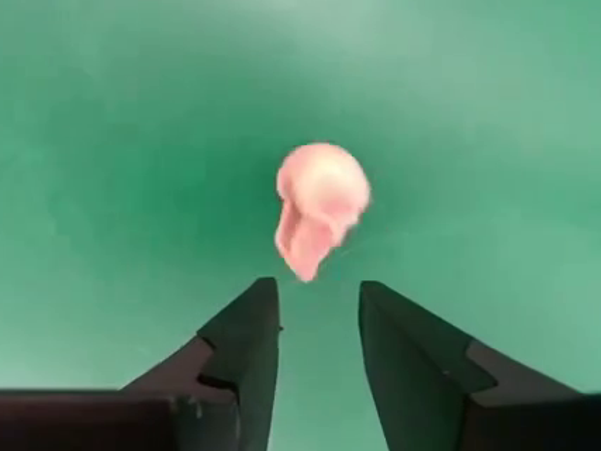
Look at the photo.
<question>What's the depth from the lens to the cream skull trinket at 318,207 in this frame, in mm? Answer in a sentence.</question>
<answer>Along the camera's viewing axis, the cream skull trinket at 318,207 is 120mm out.</answer>
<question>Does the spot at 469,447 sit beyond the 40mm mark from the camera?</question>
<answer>Yes</answer>
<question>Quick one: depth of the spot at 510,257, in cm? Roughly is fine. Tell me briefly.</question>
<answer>The spot at 510,257 sits 14cm from the camera.</answer>
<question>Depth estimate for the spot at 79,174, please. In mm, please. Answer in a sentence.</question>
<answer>Seen from the camera, the spot at 79,174 lies at a depth of 115mm.</answer>
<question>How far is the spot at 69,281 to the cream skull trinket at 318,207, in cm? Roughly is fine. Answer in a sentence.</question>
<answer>Taking depth into account, the spot at 69,281 and the cream skull trinket at 318,207 are 7cm apart.</answer>
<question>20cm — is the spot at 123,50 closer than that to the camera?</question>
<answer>Yes</answer>
